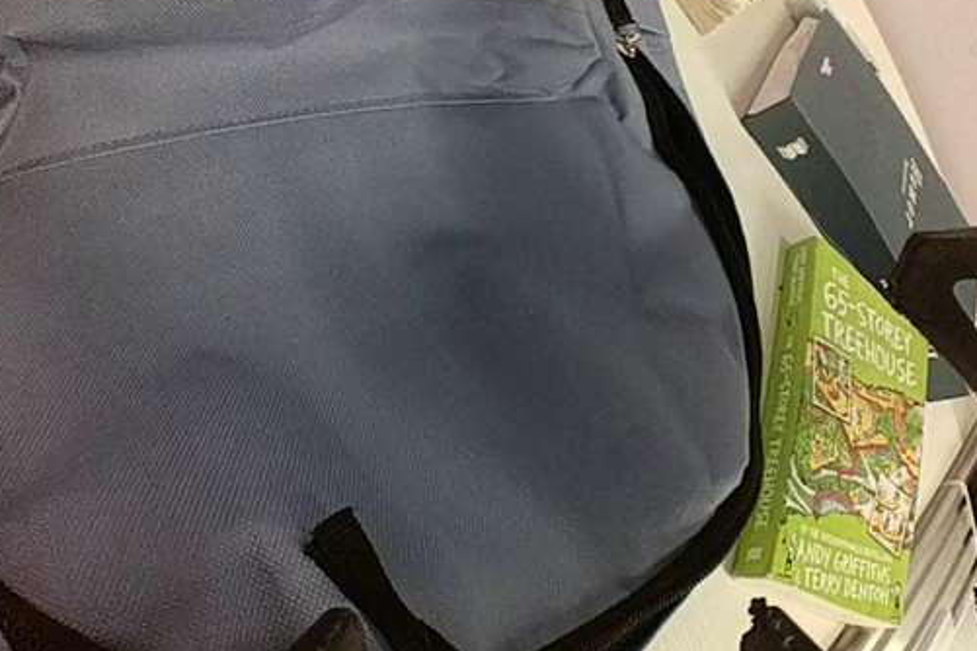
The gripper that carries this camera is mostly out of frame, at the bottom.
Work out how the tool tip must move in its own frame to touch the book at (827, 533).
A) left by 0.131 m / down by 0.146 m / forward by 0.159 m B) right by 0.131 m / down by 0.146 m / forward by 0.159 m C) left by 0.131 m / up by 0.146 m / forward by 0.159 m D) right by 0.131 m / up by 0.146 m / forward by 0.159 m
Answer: B) right by 0.131 m / down by 0.146 m / forward by 0.159 m
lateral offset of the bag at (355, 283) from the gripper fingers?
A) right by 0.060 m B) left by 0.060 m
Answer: B) left by 0.060 m
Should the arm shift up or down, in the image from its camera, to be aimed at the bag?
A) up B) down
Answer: A) up
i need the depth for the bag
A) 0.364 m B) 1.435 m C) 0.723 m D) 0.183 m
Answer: D) 0.183 m
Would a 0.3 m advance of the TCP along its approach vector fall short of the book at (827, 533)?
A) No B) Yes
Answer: A) No
